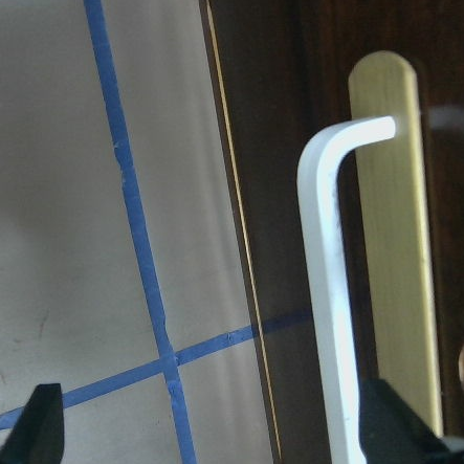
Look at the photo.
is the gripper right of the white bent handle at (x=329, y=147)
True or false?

false

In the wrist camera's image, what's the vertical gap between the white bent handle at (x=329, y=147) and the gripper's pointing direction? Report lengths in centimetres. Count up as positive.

+8.0

